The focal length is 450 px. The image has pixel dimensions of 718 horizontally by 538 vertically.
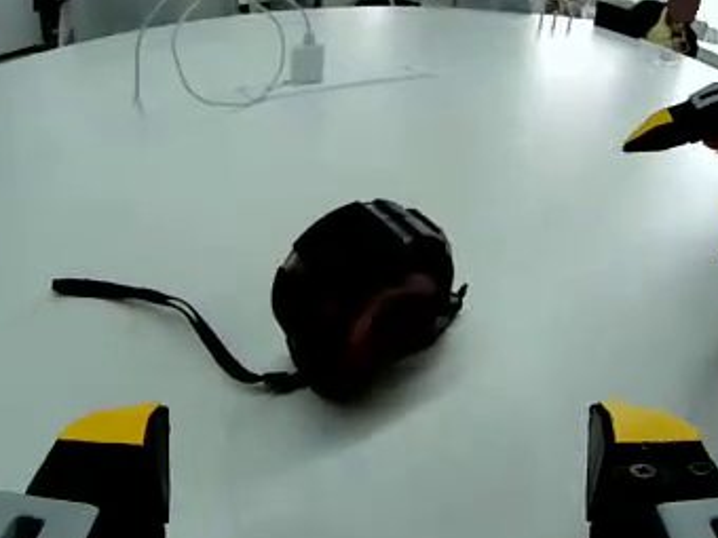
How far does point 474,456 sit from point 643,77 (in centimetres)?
108.4

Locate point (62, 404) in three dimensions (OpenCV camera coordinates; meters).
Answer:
(-0.163, 0.080, 0.199)

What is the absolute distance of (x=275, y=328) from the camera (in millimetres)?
258

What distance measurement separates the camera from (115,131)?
1.443ft

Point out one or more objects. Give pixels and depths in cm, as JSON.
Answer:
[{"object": "tape measure", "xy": [364, 296], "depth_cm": 17.7}]

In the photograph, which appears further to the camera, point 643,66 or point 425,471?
point 643,66

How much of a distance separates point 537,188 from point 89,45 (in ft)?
3.150

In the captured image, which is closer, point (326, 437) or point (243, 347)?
point (326, 437)

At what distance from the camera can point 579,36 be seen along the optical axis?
1.198m

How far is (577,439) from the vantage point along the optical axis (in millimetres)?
205

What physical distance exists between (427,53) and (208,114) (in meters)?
0.468

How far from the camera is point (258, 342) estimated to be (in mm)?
249

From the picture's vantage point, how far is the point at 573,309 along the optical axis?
0.906ft

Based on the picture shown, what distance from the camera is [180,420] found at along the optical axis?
20.4 cm

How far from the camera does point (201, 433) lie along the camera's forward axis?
0.201 metres

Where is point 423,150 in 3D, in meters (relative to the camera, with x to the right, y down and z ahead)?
(0.065, -0.119, 0.438)

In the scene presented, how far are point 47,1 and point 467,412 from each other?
5111 millimetres

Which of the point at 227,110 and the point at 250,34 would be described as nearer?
the point at 227,110
